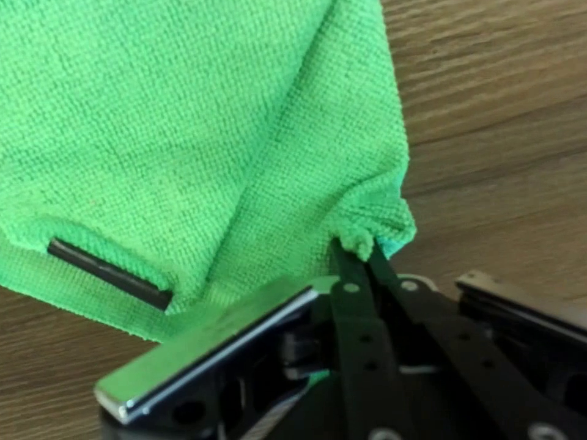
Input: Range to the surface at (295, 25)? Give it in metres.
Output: 0.144 metres
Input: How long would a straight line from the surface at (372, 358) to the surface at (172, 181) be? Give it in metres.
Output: 0.103 metres
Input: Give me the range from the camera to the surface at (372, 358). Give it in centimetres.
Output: 9.0 centimetres
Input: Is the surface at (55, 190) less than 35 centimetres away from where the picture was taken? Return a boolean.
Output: true
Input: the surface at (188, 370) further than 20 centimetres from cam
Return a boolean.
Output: false
